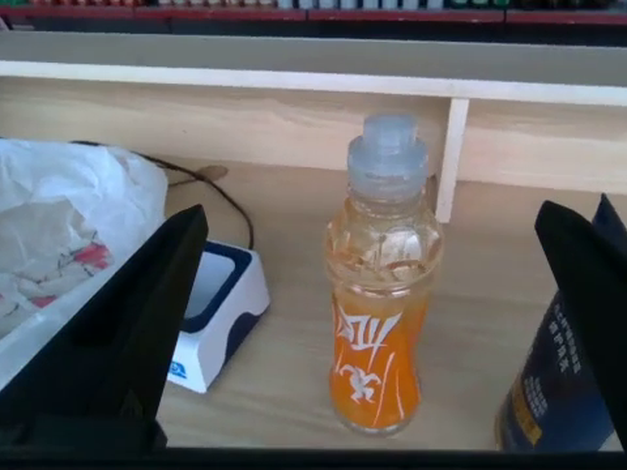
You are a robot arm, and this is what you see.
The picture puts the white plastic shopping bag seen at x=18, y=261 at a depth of 20 inches.
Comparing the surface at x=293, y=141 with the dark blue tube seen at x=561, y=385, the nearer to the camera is the dark blue tube seen at x=561, y=385.
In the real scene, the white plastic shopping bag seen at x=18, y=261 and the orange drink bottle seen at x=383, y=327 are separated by 18 inches, point to point.
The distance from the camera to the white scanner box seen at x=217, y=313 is 14 inches.
